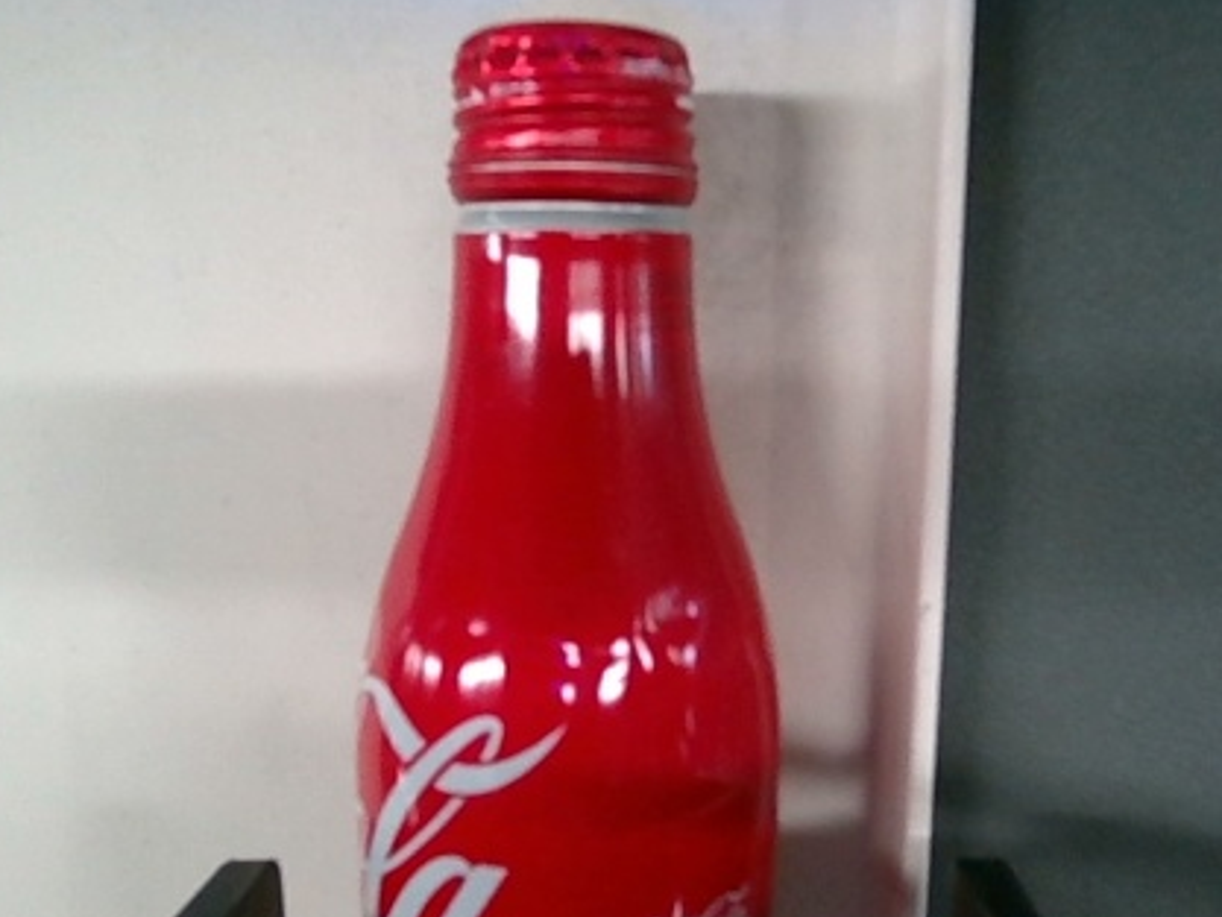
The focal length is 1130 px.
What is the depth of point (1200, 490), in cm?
15.2
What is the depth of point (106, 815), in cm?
19.3
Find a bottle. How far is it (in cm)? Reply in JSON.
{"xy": [567, 719], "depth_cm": 12.3}
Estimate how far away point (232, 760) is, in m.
0.186
